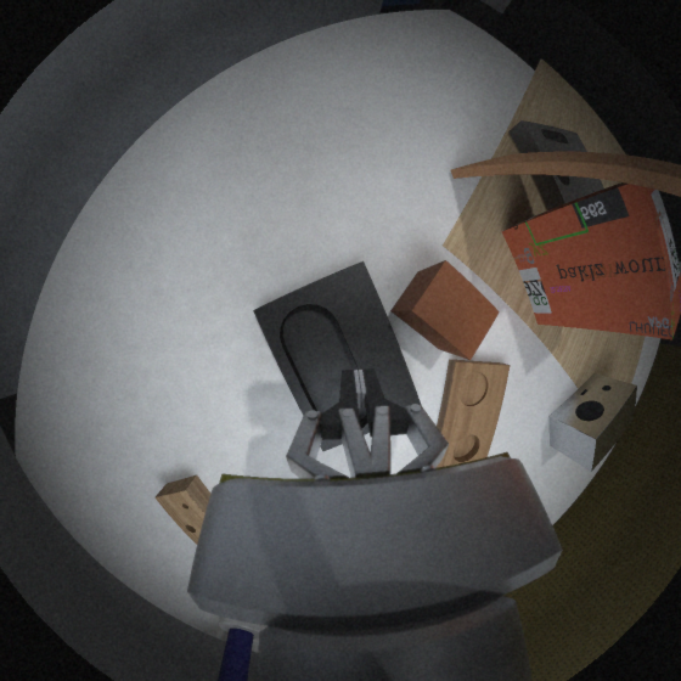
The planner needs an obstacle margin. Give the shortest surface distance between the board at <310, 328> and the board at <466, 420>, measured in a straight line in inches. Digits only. 0.9
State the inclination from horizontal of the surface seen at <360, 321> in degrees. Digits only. 0
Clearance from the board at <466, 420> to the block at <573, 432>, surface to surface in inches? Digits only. 3.6
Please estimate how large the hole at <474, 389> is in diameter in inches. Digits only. 1.1
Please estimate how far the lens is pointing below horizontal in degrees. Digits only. 83
